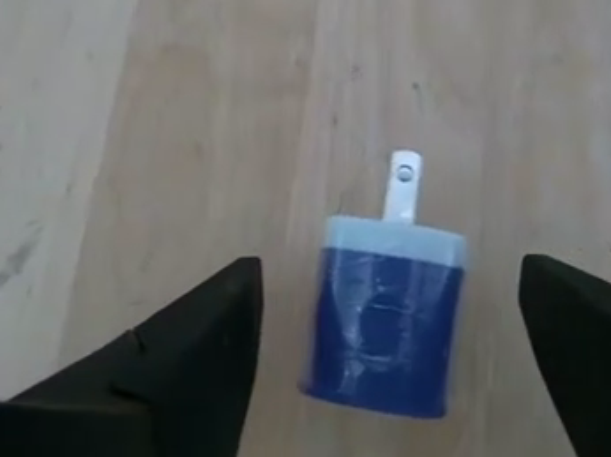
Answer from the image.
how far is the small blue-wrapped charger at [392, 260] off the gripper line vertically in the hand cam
up: 0.006 m
